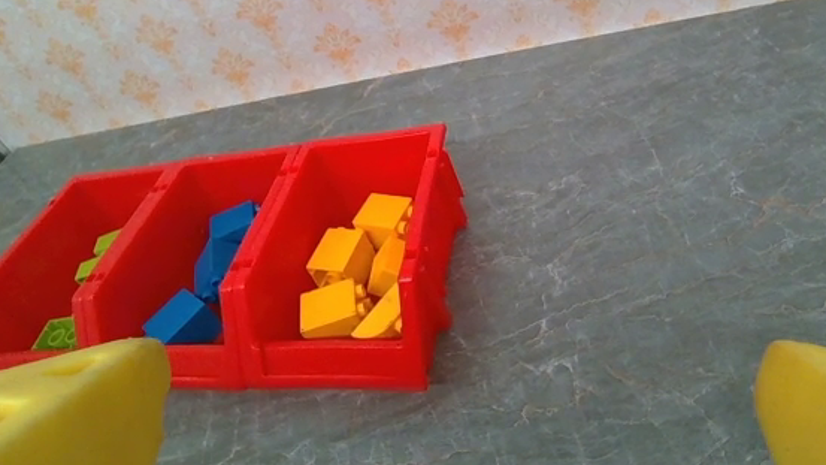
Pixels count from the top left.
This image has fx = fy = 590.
**Question:** Do you know how far the fingertips are from the blue brick at <182, 322>?
(1) 386 millimetres
(2) 847 millimetres
**Answer:** 1

